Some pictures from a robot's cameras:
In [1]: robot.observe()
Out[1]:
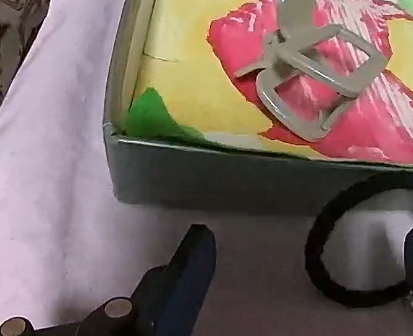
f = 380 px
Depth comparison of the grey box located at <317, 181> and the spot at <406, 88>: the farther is the spot at <406, 88>.
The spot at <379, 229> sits 5.6 in from the camera.
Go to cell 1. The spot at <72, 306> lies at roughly 4.4 in from the camera.
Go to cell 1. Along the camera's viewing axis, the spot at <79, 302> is 4.4 in out.
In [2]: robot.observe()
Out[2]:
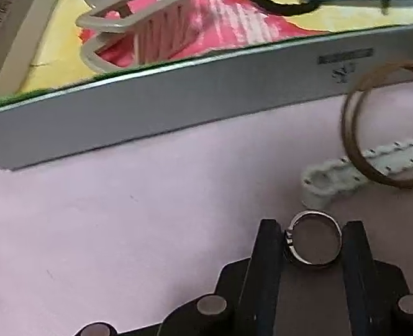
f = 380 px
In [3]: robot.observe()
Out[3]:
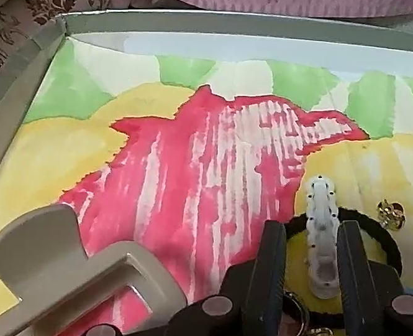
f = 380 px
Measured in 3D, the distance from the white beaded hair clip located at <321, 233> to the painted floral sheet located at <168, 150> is 3.3 in.
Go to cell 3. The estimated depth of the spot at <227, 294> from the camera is 3.5 in.
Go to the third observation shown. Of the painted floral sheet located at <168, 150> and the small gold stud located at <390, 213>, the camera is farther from the painted floral sheet.
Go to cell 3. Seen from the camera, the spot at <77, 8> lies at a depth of 27.5 in.
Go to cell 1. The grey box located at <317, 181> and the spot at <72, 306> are 3.5 in apart.
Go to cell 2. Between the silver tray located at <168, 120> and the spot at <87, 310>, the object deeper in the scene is the silver tray located at <168, 120>.
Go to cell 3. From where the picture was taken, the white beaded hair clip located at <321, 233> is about 5.7 in away.
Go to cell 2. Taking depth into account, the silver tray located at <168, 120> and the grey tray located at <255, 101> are 1.4 in apart.
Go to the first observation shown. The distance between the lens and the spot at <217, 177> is 4.5 in.
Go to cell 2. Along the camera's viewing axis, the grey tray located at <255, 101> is 6.0 in out.
